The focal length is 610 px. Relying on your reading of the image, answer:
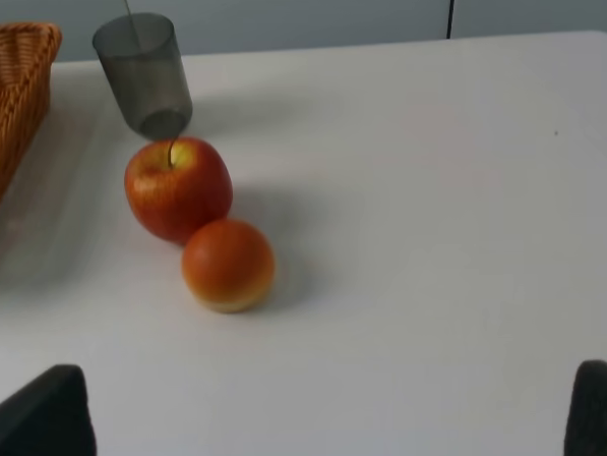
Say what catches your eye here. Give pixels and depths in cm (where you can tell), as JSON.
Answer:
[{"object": "orange-red peach-like fruit", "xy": [228, 264], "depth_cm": 40.9}, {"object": "grey translucent cup", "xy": [141, 74], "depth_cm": 51.8}, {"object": "red apple", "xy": [178, 188], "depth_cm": 43.4}, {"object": "wicker basket", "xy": [8, 100]}]

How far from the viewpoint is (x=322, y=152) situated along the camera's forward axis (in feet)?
1.781

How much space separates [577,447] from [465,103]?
19.31 inches

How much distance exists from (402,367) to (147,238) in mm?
226

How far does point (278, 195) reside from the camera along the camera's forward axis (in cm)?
51.2

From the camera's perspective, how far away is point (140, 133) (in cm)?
57.1

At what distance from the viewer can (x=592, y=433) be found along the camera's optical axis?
0.108m

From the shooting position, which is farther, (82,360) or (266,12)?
(266,12)

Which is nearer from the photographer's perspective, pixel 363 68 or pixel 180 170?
pixel 180 170

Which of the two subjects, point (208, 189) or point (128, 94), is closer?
point (208, 189)

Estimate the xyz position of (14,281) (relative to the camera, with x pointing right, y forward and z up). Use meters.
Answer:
(-0.221, 0.475, -0.041)

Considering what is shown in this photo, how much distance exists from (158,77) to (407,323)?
11.62 inches

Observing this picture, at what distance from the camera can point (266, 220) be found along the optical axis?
19.49 inches

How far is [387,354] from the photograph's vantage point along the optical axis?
15.99 inches

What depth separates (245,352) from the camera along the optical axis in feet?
1.365

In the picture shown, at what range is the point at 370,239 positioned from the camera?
0.472 m

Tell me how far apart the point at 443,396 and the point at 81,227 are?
1.029 feet

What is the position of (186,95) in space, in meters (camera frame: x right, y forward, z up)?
(-0.109, 0.571, 0.123)
